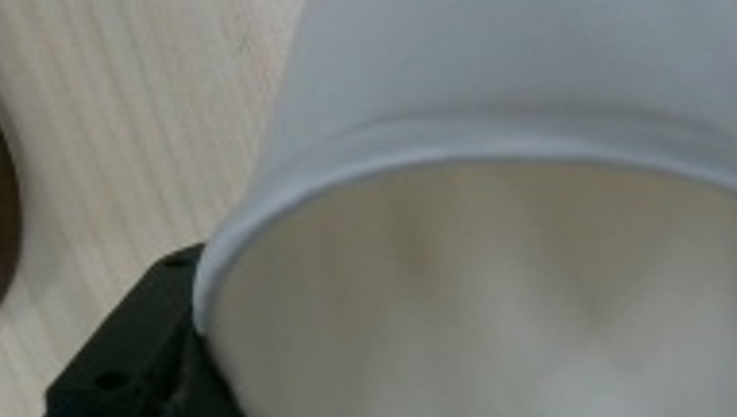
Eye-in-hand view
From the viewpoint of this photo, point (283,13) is 19.5 cm away.
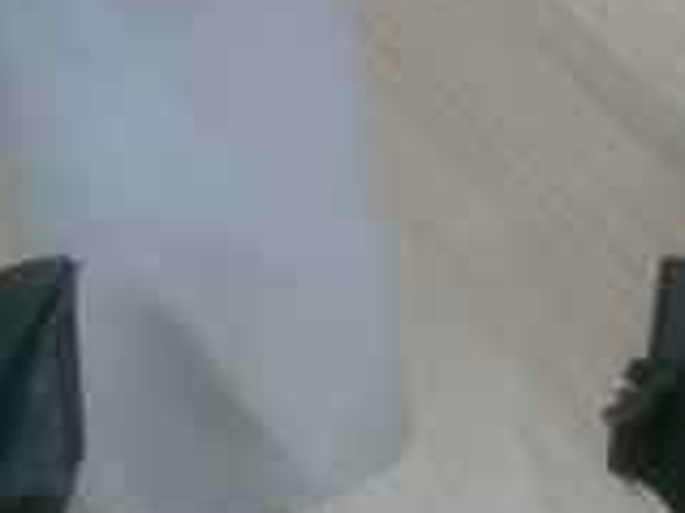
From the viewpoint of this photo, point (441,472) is 19.8 cm away.
